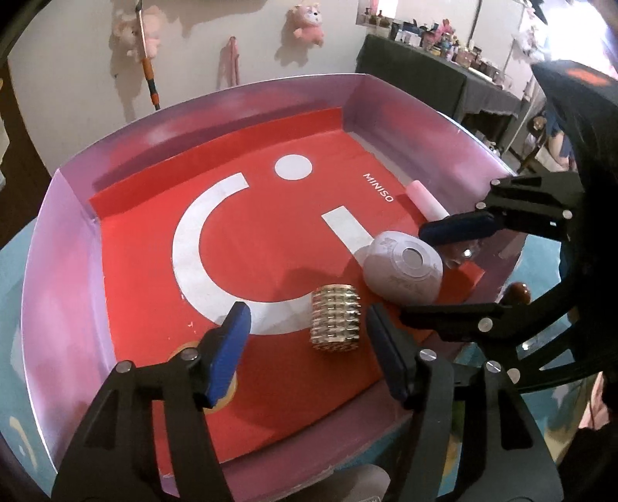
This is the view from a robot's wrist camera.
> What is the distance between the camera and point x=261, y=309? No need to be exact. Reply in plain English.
0.13 meters, roughly.
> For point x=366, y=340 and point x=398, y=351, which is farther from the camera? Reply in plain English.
Point x=366, y=340 is farther.
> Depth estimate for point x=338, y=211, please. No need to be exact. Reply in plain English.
The depth is 0.18 meters.
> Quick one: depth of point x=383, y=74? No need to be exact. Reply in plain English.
1.00 meters.
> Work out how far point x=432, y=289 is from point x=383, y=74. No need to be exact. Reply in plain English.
About 1.35 meters.
